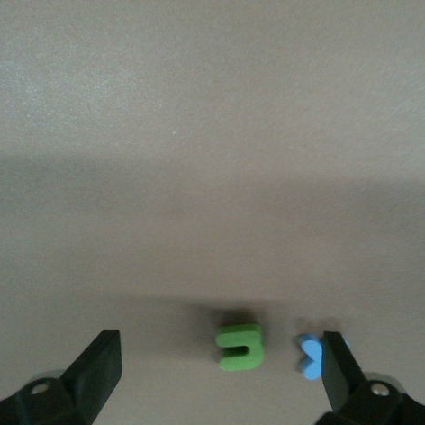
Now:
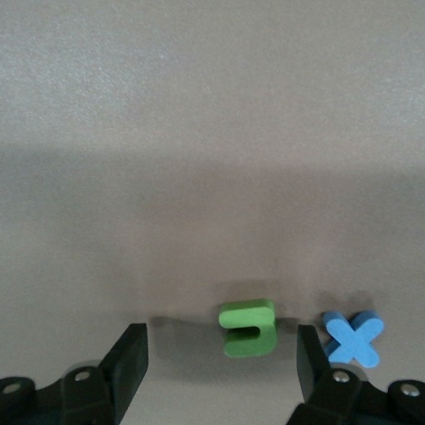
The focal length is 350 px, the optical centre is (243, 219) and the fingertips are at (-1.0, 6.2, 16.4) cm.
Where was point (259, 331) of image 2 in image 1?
[248, 350]
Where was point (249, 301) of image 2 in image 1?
[241, 324]
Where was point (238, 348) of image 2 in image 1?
[230, 363]
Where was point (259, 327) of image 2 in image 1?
[248, 346]
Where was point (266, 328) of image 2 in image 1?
[254, 347]
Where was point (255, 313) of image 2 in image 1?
[245, 336]
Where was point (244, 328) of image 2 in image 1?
[235, 347]
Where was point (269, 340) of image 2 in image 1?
[256, 357]
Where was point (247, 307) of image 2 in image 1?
[239, 330]
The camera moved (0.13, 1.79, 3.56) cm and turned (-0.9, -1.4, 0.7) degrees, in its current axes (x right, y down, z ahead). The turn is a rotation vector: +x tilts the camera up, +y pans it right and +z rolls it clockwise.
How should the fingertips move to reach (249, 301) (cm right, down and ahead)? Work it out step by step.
Same point in image 1: (241, 324)
Lens distortion: small
With the camera's turn undone = (241, 324) rotated by (0.9, 1.4, -0.7) degrees = (251, 318)
Shift in y = 318 − 301 = 17 px
Pixels from centre = 318 − 219 = 99 px
Depth = (focal length × move down − pixels from centre × move ahead) ÷ shift = (350 × 1.79 − 99 × 3.56) ÷ 17 = (626.5 − 352.44) ÷ 17 = 274.06 ÷ 17 = 16.1 cm
Right of the camera = (x − centre x) × depth ÷ focal length = (249 − 243) × 16.1 ÷ 350 = 0.3 cm
Down from the camera = (y − centre y) × depth ÷ focal length = (301 − 219) × 16.1 ÷ 350 = 3.8 cm
From the fingertips = (right, down, depth) − fingertips = (0.3, 3.8, 16.1) − (-1.0, 6.2, 16.4) = (1.3, -2.4, -0.3) cm
Between the fingers? no
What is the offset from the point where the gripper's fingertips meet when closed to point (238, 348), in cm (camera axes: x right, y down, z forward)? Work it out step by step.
Same point in image 1: (230, 363)
Lens distortion: small, but the parallax is too slight for a reliable depth
Depth by eye ≈ 15.0 cm
Right of the camera = (x − centre x) × depth ÷ focal length = (238 − 243) × 15.0 ÷ 350 = -0.2 cm
Down from the camera = (y − centre y) × depth ÷ focal length = (348 − 219) × 15.0 ÷ 350 = 5.5 cm
From the fingertips = (right, down, depth) − fingertips = (-0.2, 5.5, 15.0) − (-1.0, 6.2, 16.4) = (0.8, -0.7, -1.4) cm
Between the fingers? yes
